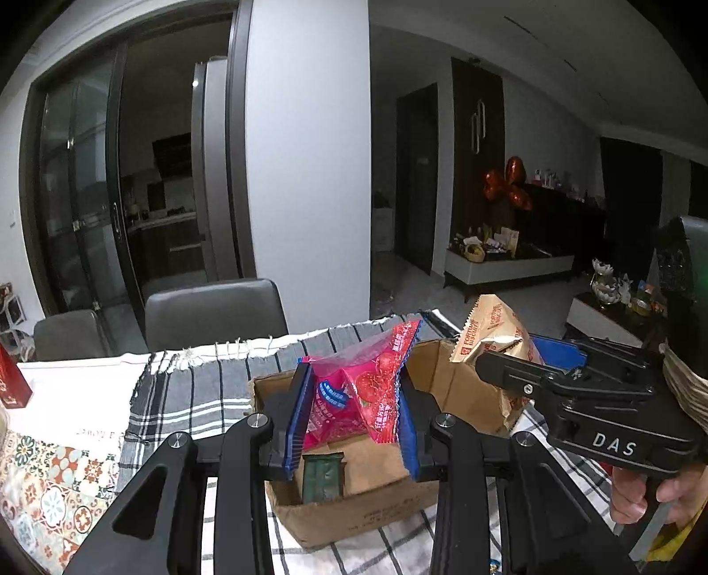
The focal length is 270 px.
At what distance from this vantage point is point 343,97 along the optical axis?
1023 mm

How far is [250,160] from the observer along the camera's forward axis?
104.6 centimetres

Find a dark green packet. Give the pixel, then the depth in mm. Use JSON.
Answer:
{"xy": [323, 478], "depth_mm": 278}

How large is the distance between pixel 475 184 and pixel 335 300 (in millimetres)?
1802

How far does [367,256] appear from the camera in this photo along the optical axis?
1.431m

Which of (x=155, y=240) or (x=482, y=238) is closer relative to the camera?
(x=482, y=238)

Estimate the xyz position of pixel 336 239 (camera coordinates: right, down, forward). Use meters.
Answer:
(-0.069, -0.306, 1.338)

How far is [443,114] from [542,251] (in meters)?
1.850

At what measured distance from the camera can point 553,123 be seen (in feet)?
6.852

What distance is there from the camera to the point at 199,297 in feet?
1.925

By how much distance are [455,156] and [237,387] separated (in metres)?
2.464

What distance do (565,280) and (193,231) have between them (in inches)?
186.26

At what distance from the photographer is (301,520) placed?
14.7 cm

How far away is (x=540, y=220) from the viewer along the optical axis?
2426 millimetres

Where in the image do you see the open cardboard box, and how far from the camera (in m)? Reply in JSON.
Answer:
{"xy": [354, 509], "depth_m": 0.162}

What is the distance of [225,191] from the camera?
3.804ft

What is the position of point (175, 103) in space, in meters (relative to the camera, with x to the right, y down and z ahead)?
(-2.090, -2.349, 2.069)

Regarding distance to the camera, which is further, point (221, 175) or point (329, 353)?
point (221, 175)

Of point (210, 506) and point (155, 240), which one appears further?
point (155, 240)
